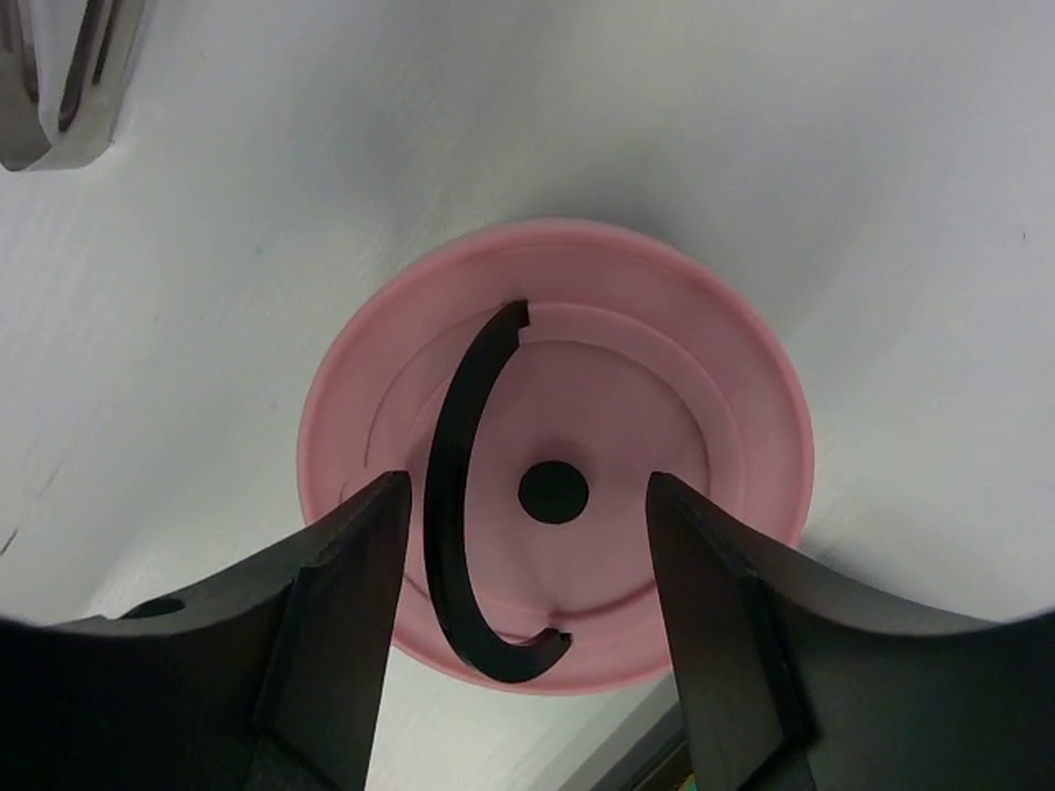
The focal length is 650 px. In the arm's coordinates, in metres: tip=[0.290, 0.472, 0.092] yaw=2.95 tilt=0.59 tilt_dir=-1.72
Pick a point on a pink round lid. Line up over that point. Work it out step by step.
Pink round lid: at (643, 371)
Where the gripper would land: (527, 481)
Gap right in the image ~ 0.026 m
Gap up in the image ~ 0.027 m
Image right, in the arm's axes = (cos(yaw), sin(yaw)) = (cos(2.95), sin(2.95)) = (-0.982, 0.190)
Image up, in the arm's axes = (-sin(yaw), cos(yaw)) = (-0.190, -0.982)
Move = gap right * image right + gap up * image up = 0.026 * (-0.982, 0.190) + 0.027 * (-0.190, -0.982) = (-0.031, -0.022) m
New position = tip + move = (0.290, 0.472) + (-0.031, -0.022) = (0.259, 0.450) m
Distance to move = sqrt((-0.031)**2 + (-0.022)**2) = 0.038 m
Lined up already (within 0.02 m)? 0.038 >= 0.02, so no
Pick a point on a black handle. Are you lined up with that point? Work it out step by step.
Black handle: at (511, 663)
Where the gripper would land: (527, 481)
Gap right in the image ~ -0.003 m
Gap up in the image ~ -0.034 m
Image right, in the arm's axes = (cos(yaw), sin(yaw)) = (cos(2.95), sin(2.95)) = (-0.982, 0.190)
Image up, in the arm's axes = (-sin(yaw), cos(yaw)) = (-0.190, -0.982)
Move = gap right * image right + gap up * image up = -0.003 * (-0.982, 0.190) + (-0.034) * (-0.190, -0.982) = (0.009, 0.033) m
New position = tip + move = (0.290, 0.472) + (0.009, 0.033) = (0.299, 0.505) m
Distance to move = sqrt(0.009**2 + 0.033**2) = 0.034 m
Lined up (within 0.02 m)? 0.034 >= 0.02, so no
